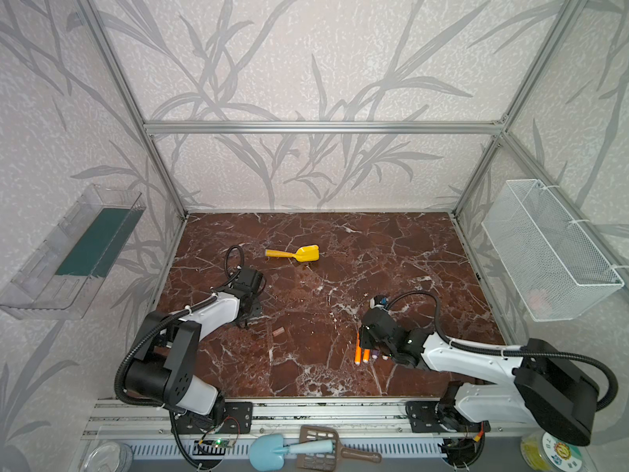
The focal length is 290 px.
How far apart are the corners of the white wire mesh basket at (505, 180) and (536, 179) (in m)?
0.10
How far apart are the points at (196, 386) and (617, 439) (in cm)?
91.9
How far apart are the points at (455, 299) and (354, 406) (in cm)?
49.2
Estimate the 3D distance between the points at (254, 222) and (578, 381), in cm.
103.6
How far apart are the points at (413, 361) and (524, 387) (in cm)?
21.1
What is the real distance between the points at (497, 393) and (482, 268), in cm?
66.2
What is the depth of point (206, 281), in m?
1.03
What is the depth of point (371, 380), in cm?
81.5
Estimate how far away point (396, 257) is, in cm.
108.9
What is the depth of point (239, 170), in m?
1.12
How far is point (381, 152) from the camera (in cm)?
107.2
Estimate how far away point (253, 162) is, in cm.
109.5
